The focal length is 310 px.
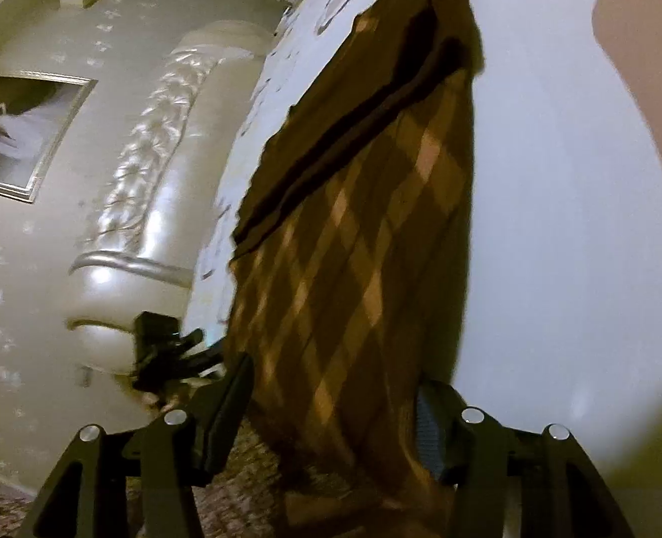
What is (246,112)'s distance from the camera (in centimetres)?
130.3

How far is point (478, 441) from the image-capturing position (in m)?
0.06

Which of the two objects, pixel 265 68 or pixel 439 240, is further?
pixel 265 68

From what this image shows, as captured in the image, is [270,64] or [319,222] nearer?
[319,222]

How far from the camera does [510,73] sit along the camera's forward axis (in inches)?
4.20

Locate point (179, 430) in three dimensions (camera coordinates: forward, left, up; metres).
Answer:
(0.066, 0.040, -0.042)

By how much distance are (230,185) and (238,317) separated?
25.44 inches

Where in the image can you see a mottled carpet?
(236, 487)

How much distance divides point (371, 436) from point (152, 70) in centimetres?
217.3

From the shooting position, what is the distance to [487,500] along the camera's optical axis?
4.3 centimetres

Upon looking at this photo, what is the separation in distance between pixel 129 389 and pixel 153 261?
662 mm

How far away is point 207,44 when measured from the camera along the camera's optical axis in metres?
1.31

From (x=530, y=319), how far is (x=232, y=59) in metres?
1.81

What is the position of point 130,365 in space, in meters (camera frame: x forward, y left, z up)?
(0.988, 0.789, -0.373)

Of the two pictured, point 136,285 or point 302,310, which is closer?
point 302,310

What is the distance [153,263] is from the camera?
1044 mm

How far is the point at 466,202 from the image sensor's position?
12.1 centimetres

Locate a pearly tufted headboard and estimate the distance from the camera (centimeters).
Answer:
[146, 166], 114.2 centimeters

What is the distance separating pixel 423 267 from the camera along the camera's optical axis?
12.8cm
